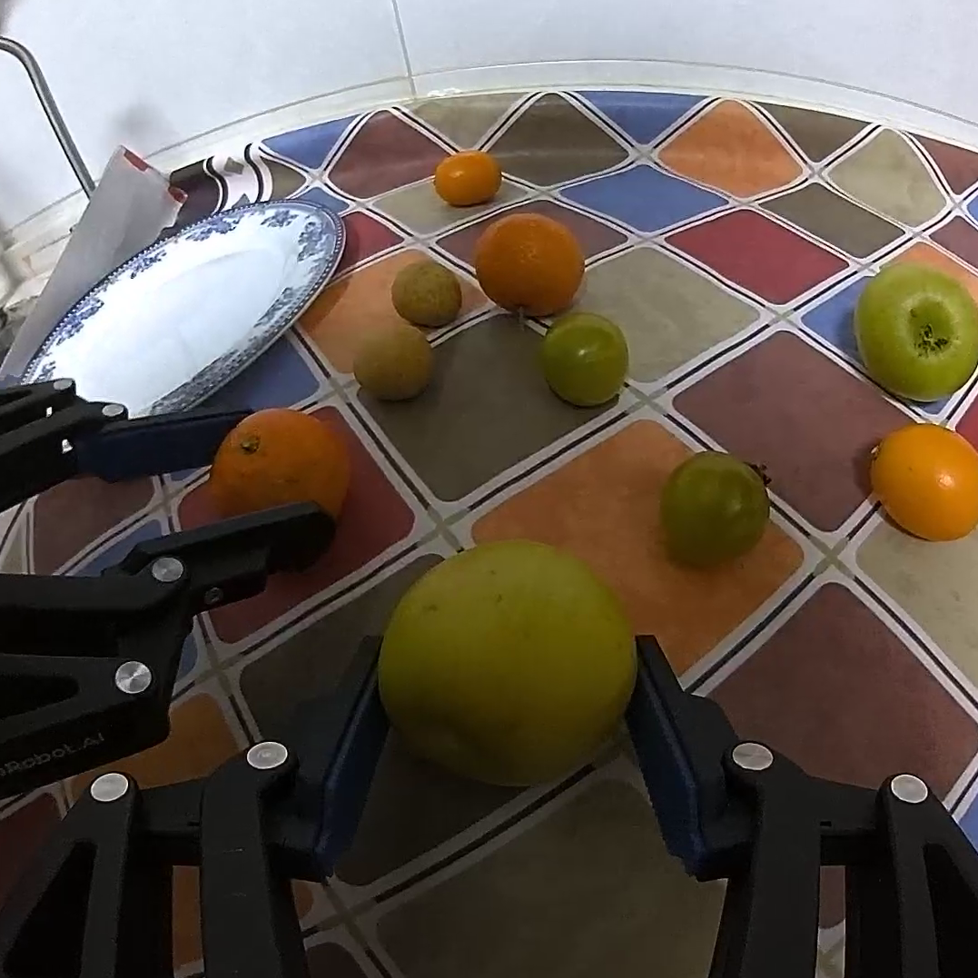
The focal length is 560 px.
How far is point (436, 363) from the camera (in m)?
0.198
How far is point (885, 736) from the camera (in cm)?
10.6
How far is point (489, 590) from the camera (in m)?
0.095
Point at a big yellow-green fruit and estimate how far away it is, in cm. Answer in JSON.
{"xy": [508, 657], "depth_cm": 8.7}
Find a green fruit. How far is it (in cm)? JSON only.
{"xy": [916, 321], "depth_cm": 13.9}
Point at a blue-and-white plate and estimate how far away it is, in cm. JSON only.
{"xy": [180, 317], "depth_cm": 25.1}
